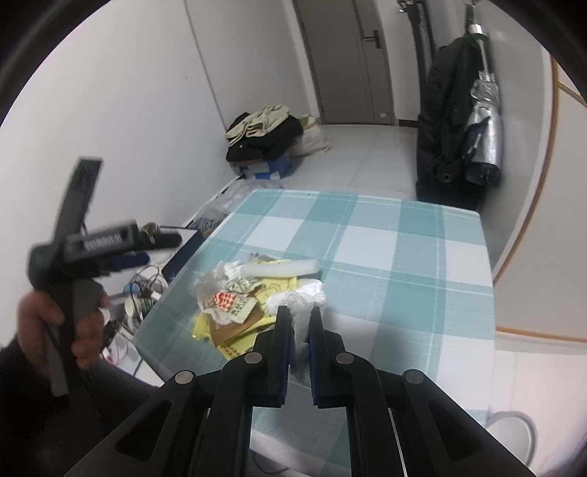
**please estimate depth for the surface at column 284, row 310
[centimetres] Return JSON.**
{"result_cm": 11}

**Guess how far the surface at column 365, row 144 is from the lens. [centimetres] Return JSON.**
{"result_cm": 159}

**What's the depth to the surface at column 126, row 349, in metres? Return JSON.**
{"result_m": 0.68}

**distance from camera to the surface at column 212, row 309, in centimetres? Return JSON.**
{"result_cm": 23}

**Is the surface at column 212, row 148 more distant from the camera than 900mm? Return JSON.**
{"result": true}

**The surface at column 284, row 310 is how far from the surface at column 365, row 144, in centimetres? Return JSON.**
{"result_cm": 181}

